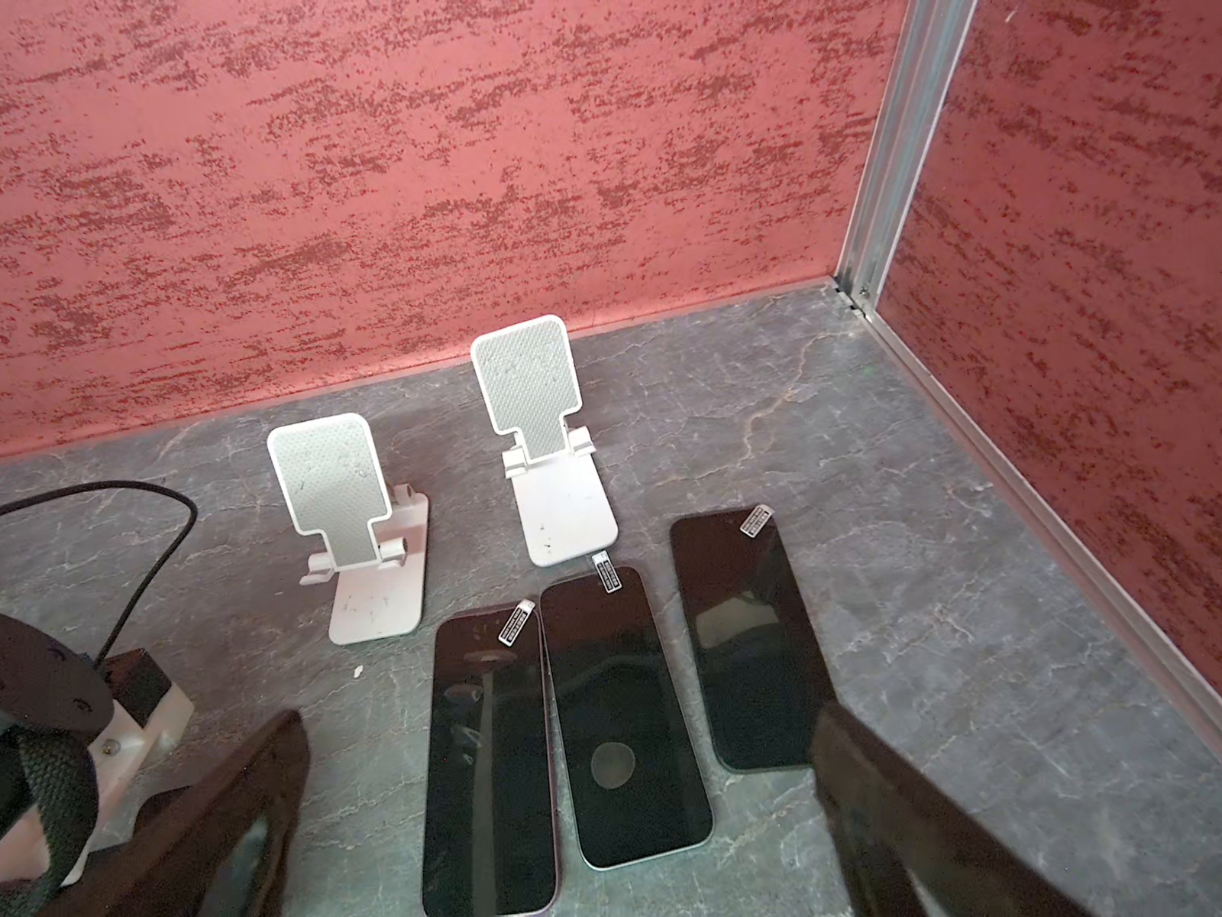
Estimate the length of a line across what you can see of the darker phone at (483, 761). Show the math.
Actual size ≈ 7.0 cm
Edge pixels: (428, 761), (549, 761)
Size in the image = 549 − 428 = 121 px
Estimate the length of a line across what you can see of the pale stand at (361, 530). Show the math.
Actual size ≈ 14.5 cm
Edge pixels: (334, 416), (386, 635)
Size in the image = √((386 − 334)² + (635 − 416)²) = 225 px
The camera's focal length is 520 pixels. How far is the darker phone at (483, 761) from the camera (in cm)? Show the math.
Depth = focal length × actual size ÷ size in the image = 520 × 7.0 ÷ 121 = 30.1 cm
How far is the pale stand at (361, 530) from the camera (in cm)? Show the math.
Depth = focal length × actual size ÷ size in the image = 520 × 14.5 ÷ 225 = 33.5 cm
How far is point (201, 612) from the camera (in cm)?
39.4
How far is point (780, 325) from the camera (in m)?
0.484
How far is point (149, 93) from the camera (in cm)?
36.6
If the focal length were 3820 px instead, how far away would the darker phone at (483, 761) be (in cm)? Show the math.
Depth = focal length × actual size ÷ size in the image = 3820 × 7.0 ÷ 121 = 221.0 cm
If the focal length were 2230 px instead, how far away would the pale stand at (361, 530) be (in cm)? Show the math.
Depth = focal length × actual size ÷ size in the image = 2230 × 14.5 ÷ 225 = 143.7 cm
